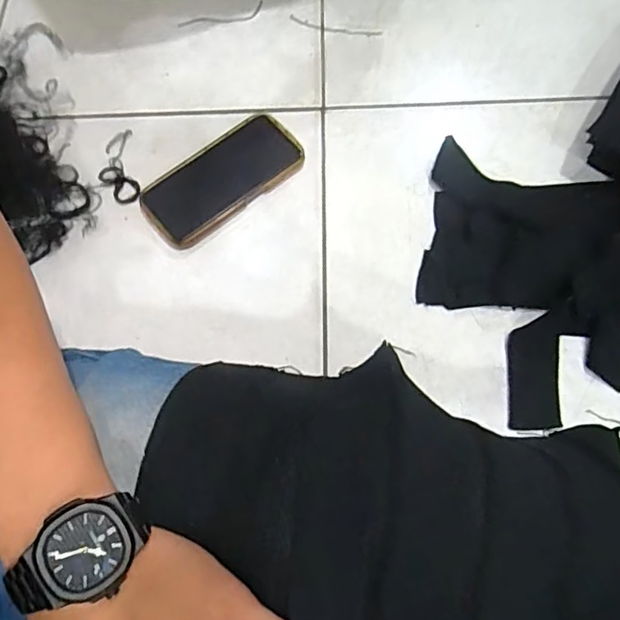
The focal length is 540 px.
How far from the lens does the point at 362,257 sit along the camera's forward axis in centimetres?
53.5

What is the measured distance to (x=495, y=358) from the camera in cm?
49.6

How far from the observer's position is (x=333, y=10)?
64.2 cm

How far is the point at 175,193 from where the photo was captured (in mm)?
560

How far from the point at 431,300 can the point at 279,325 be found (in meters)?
0.147

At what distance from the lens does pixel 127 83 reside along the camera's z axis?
62.5 centimetres

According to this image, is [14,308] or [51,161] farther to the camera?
[51,161]

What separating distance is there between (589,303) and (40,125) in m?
0.601

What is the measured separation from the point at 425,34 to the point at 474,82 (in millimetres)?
86

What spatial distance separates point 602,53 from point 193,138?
0.459m

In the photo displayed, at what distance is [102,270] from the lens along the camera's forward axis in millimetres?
547

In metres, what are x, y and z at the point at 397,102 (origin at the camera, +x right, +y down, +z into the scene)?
(0.096, -0.229, 0.601)

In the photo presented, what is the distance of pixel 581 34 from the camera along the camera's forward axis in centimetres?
60.9

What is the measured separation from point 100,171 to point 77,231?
67mm

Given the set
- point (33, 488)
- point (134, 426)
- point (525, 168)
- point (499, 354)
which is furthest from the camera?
point (525, 168)

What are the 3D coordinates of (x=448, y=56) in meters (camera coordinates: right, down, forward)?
(0.156, -0.287, 0.616)

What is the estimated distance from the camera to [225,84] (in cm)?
61.2

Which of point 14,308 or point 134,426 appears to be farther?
point 134,426

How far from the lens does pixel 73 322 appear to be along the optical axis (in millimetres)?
534

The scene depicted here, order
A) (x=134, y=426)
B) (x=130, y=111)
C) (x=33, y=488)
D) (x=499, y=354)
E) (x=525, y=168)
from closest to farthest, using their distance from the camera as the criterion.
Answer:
(x=33, y=488), (x=134, y=426), (x=499, y=354), (x=525, y=168), (x=130, y=111)

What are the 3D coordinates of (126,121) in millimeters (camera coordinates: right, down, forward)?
(-204, -210, 607)

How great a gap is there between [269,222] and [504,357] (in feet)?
0.863
